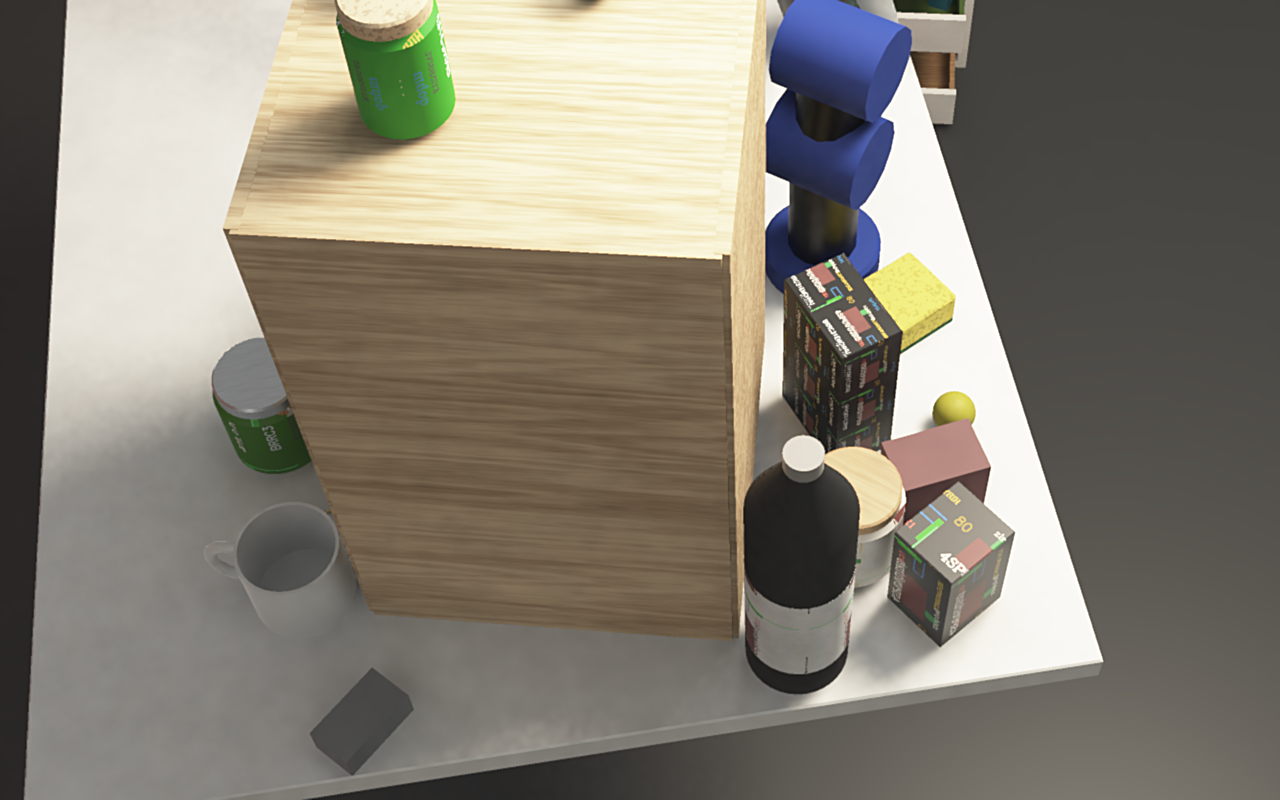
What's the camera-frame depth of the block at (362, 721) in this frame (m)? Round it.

1.5 metres

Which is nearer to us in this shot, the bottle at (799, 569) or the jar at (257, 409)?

The bottle

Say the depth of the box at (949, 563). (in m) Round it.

1.5 metres

